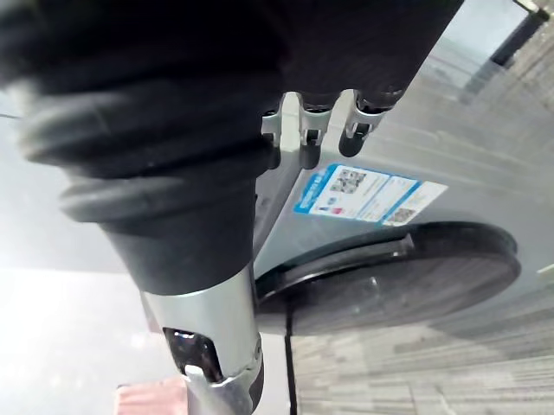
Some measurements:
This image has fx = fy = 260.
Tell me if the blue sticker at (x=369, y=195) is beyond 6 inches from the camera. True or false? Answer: True
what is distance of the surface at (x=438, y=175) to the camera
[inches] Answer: Approximately 8.0 inches.
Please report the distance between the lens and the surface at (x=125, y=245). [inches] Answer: 2.3 inches from the camera.
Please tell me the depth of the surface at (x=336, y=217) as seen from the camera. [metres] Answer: Looks like 0.221 metres.
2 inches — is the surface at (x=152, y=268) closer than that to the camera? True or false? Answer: False
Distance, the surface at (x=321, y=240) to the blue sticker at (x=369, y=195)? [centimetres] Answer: Looks like 6.6 centimetres.
